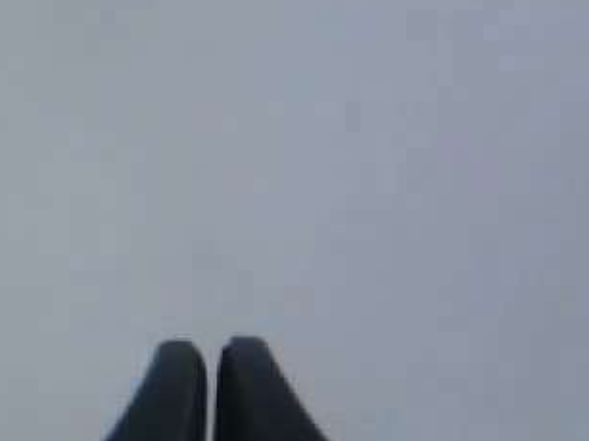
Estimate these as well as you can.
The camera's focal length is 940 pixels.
[INFO] the spot at pixel <121, 77> camera depth: 658mm
[INFO] depth at the spot at pixel <497, 384>: 664mm
[INFO] distance from camera to the spot at pixel <93, 231>: 659mm
[INFO] camera range to the spot at pixel <363, 254>: 665mm
[INFO] the spot at pixel <179, 186> z-depth: 662mm
[INFO] depth to the spot at pixel <438, 217>: 661mm
